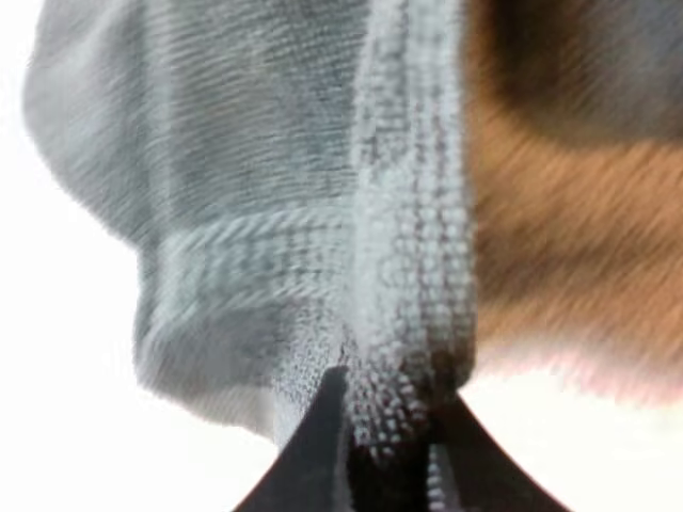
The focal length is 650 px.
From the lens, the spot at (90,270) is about 0.254 m away.
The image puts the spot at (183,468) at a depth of 0.240 m.
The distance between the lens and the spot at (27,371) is 0.274 m.
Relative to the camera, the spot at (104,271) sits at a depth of 0.251 m.
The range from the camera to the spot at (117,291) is 0.249 m.
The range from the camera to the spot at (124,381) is 0.251 m.
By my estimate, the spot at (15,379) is 0.277 m from the camera.
